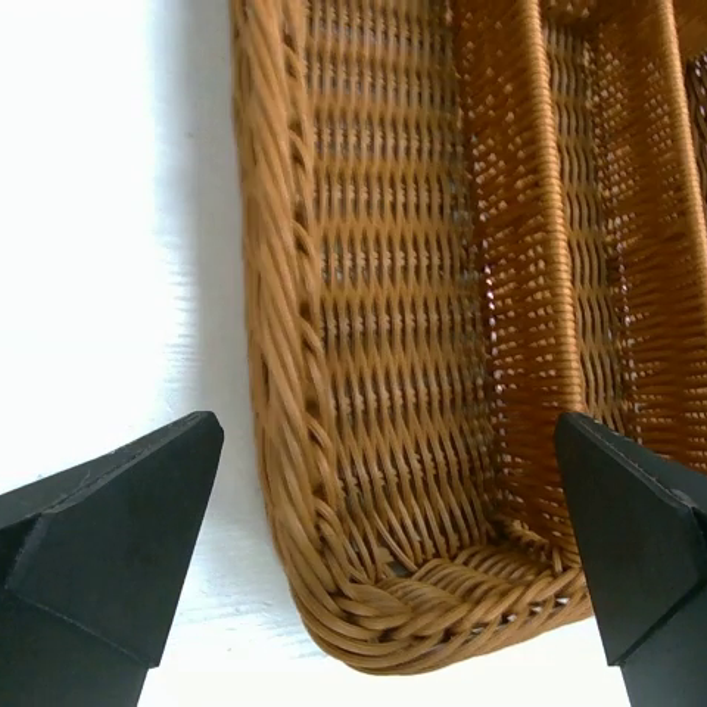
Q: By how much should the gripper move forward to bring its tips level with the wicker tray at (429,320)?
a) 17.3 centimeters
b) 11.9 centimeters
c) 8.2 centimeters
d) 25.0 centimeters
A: c)
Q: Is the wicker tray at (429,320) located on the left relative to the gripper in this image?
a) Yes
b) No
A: b)
